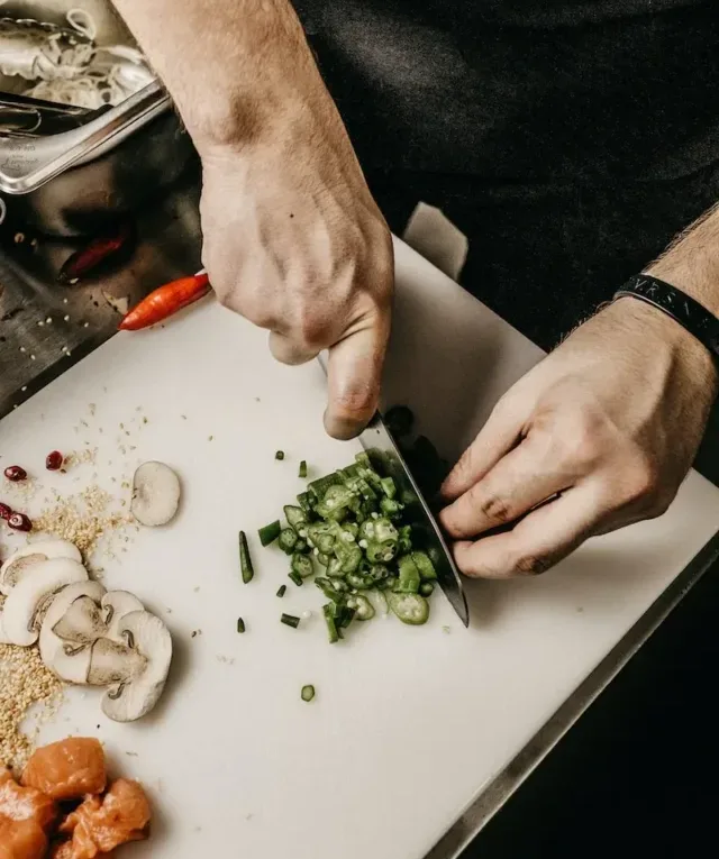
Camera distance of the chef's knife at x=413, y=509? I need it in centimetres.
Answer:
65.2 cm
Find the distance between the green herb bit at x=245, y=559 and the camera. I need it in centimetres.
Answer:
68.4 cm
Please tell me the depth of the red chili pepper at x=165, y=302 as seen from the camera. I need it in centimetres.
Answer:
72.4 cm
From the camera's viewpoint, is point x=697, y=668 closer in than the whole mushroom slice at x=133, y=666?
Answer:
no
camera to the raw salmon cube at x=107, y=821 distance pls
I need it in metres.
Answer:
0.619 m
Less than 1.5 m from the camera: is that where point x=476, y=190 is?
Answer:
yes
